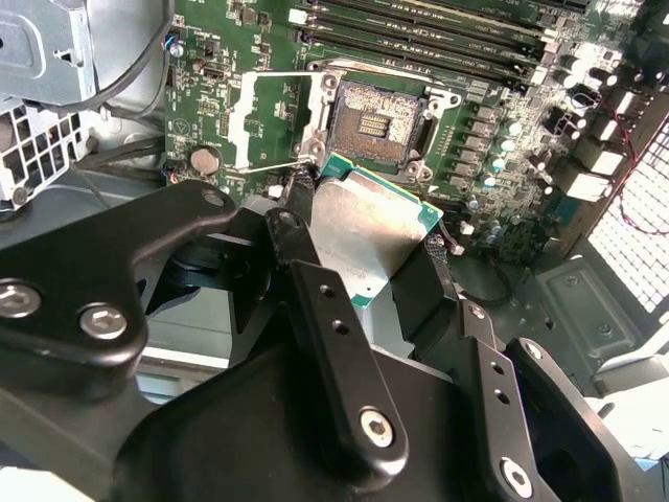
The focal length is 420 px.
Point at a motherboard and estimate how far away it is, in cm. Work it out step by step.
Location: (475, 104)
Endpoints: (166, 131), (619, 131)
Size in pixels = 619 − 166 = 453 px
Actual size ≈ 30.6 cm
Distance from the camera = focal length × actual size ÷ size in pixels = 420 × 30.6 ÷ 453 = 28.4 cm
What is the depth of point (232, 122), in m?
0.288
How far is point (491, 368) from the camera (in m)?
0.092
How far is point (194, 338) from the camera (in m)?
0.215
